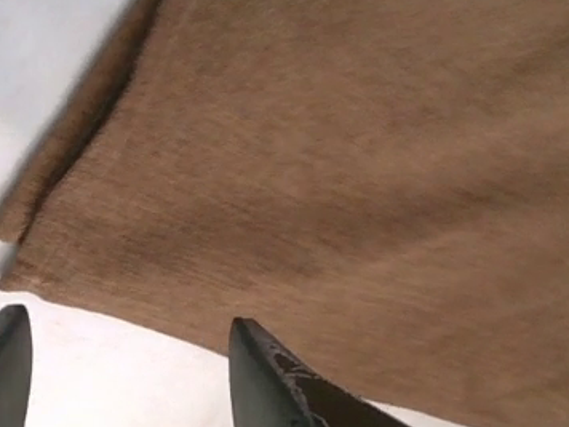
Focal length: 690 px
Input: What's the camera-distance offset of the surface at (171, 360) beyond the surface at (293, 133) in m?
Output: 0.037
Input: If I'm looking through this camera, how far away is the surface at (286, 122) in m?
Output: 0.206
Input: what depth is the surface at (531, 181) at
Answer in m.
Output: 0.274
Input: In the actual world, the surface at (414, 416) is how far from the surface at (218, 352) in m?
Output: 0.130
